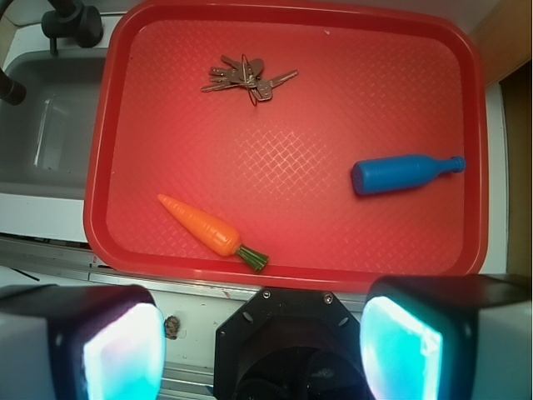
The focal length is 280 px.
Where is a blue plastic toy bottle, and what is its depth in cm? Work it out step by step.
Position in the image: (404, 173)
Edges: (407, 155), (411, 188)
Size in pixels = √((411 − 407)² + (188 − 155)²) = 33 px
Actual size ≈ 3.3 cm
Depth = focal length × actual size ÷ size in pixels = 280 × 3.3 ÷ 33 = 28.0 cm
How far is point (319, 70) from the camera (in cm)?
29.9
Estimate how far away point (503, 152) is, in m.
0.289
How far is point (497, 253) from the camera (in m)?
0.280
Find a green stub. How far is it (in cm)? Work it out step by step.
Position in the image: (253, 258)
Edges: (237, 252), (265, 265)
Size in pixels = √((265 − 237)² + (265 − 252)²) = 31 px
Actual size ≈ 3.1 cm
Depth = focal length × actual size ÷ size in pixels = 280 × 3.1 ÷ 31 = 28.0 cm
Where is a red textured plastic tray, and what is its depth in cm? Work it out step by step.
Position in the image: (275, 249)
Edges: (96, 128), (486, 159)
Size in pixels = √((486 − 96)² + (159 − 128)²) = 391 px
Actual size ≈ 41.7 cm
Depth = focal length × actual size ÷ size in pixels = 280 × 41.7 ÷ 391 = 29.9 cm
